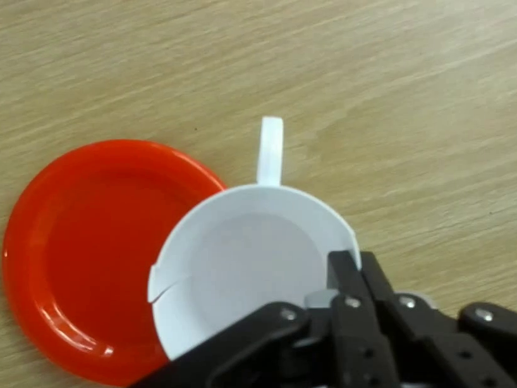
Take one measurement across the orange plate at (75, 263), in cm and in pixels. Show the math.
Physical span: about 13.2 cm
Edges: (60, 366), (139, 139)
Span in pixels = sqrt((139 - 60)^2 + (366 - 139)^2) = 240 px
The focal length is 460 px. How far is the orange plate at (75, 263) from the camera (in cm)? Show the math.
Distance from the camera = focal length * physical span / span in pixels = 460 * 13.2 / 240 = 25.3 cm
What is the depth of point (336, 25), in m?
0.263
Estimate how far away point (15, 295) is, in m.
0.254
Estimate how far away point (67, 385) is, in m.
0.267
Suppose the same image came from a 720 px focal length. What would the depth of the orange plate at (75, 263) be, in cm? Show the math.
Distance from the camera = focal length * physical span / span in pixels = 720 * 13.2 / 240 = 39.6 cm
